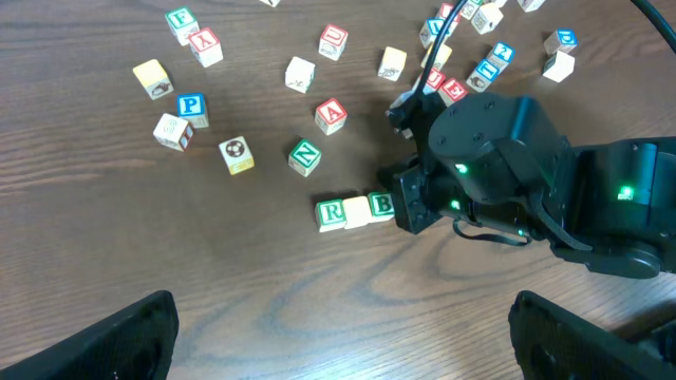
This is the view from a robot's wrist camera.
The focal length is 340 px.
Operator: Report fingertip-to-pale yellow-faced wooden cube located at (355, 205) range. A rough figure will do.
Robot: 31 centimeters.
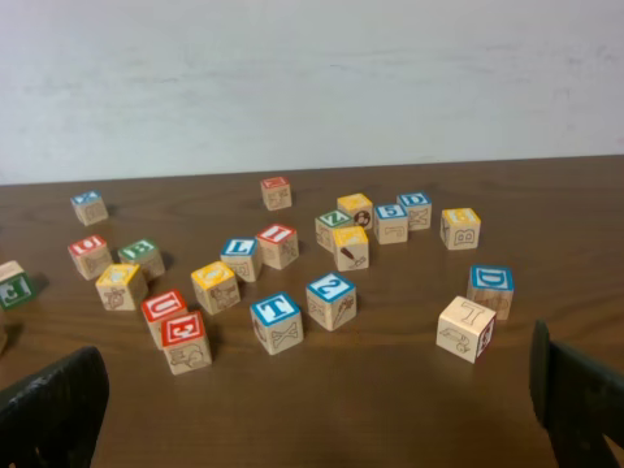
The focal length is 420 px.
Operator: Report fingertip-to-blue-numbered wooden cube located at (333, 298) range. A rough figure will do.
Robot: 23 centimeters.
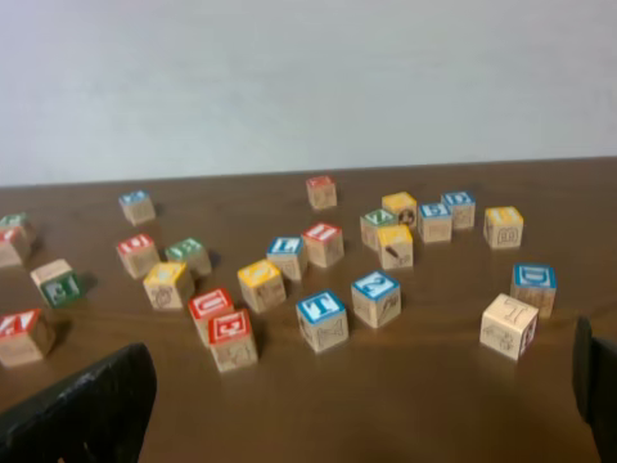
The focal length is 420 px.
Operator: Report fingertip-to-pale yellow-faced wooden cube located at (169, 282) range. A rough figure will do.
Robot: 32 centimeters.
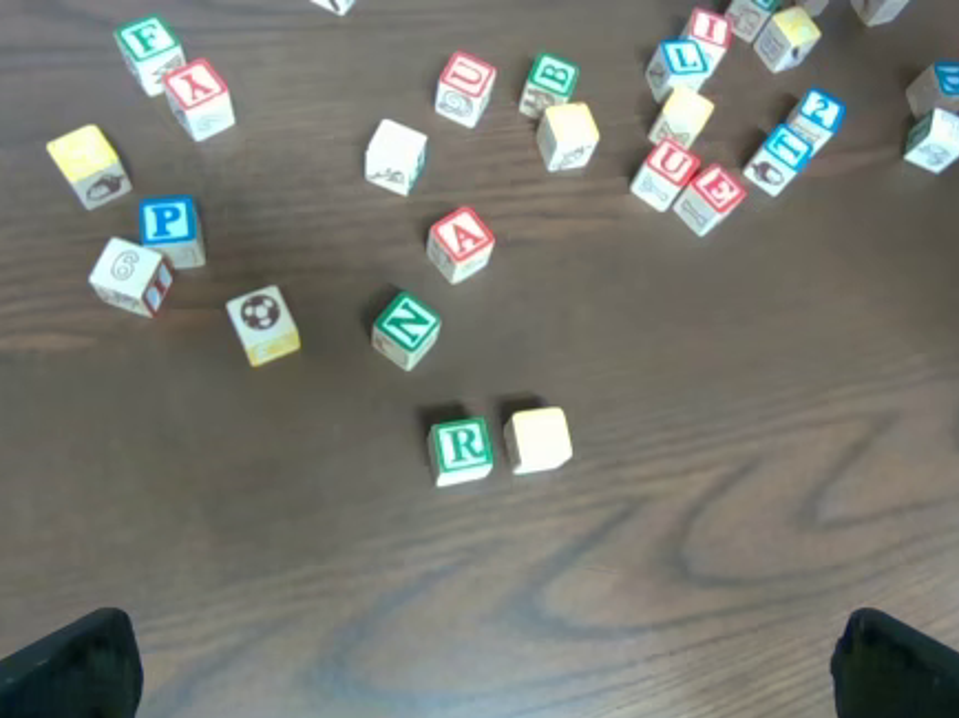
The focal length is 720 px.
Operator: Report fingertip-to-block located at (85, 155) range. A rough figure will do.
Robot: 43 centimeters.
